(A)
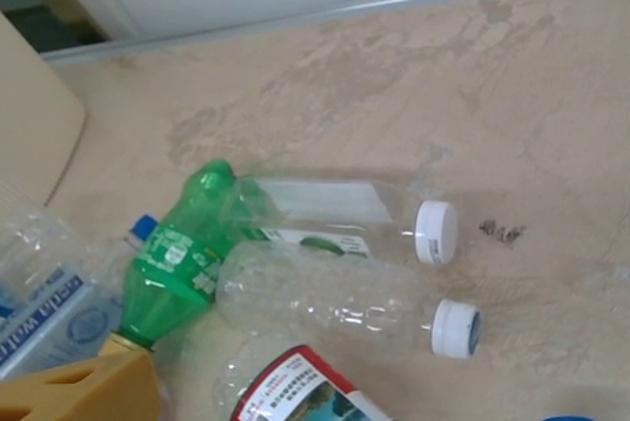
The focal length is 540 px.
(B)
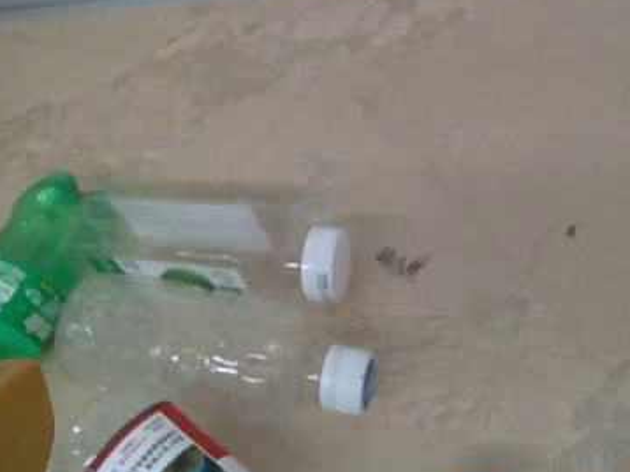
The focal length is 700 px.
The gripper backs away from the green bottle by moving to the right.
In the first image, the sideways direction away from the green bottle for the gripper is right.
